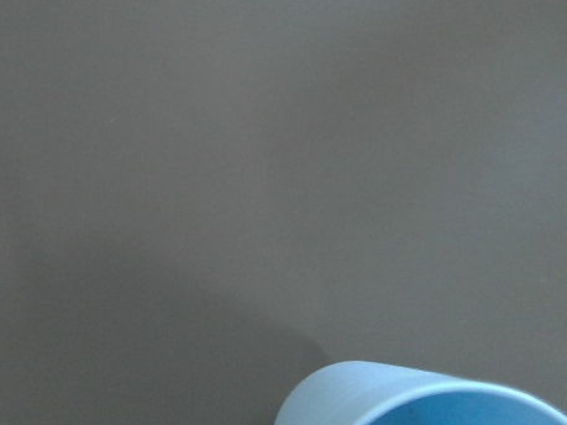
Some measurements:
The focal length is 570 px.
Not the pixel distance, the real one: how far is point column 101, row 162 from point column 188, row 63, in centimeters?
I'd say 5.0 centimeters.

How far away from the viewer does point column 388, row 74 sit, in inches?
9.2 inches from the camera.

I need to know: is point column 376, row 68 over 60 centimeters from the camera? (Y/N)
N.

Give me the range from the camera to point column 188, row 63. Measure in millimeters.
Close to 214 millimeters.

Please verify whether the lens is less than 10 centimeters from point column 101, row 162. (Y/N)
N.

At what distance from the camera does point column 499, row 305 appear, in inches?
About 9.5 inches from the camera.

